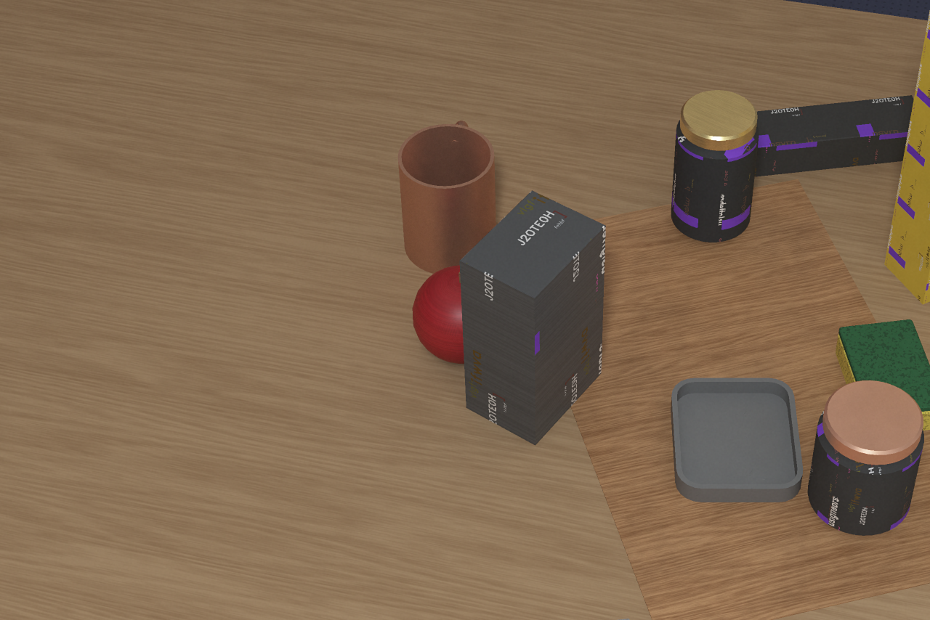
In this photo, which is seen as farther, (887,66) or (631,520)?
(887,66)

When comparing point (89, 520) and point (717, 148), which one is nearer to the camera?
point (89, 520)

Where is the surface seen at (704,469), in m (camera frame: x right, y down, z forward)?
(0.182, 0.121, 1.482)

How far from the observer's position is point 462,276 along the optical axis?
142.6cm

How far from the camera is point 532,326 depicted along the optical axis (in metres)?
1.409

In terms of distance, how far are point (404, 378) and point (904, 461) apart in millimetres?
405

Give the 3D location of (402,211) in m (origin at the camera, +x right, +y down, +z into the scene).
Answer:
(-0.053, -0.082, 1.629)

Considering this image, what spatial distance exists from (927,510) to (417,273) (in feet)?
1.528

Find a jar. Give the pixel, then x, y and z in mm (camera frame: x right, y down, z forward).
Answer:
(866, 457), at (283, 104, 1372)

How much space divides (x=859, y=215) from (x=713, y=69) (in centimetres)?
22.8

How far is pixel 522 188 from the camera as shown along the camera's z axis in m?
1.710

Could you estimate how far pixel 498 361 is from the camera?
146.5cm

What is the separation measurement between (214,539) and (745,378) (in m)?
0.429

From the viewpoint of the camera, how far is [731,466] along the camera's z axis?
1.483m

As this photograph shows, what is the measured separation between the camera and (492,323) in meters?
1.439

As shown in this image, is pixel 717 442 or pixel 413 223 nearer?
pixel 717 442

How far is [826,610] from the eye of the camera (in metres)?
1.395

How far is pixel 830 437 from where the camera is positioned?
1.387 meters

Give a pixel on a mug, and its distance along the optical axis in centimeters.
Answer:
(445, 209), 158.3 centimeters
